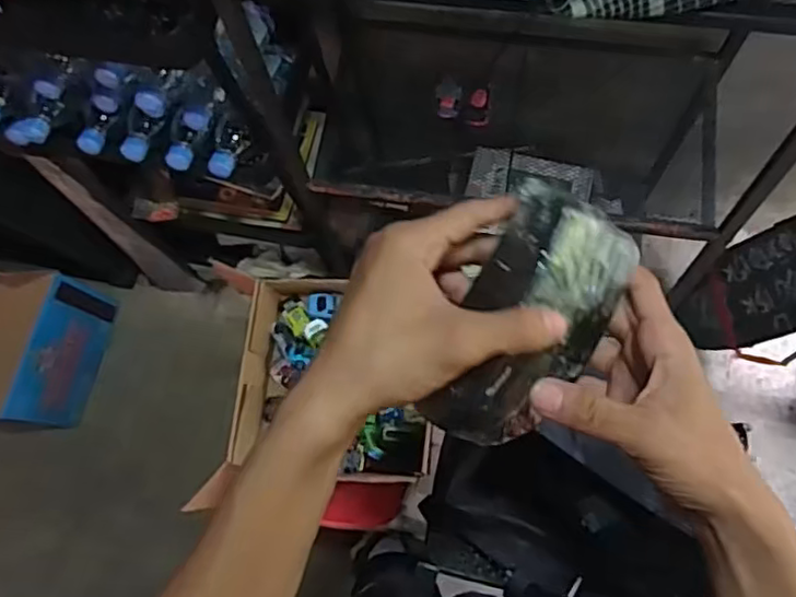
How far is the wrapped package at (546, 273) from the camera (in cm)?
33.8
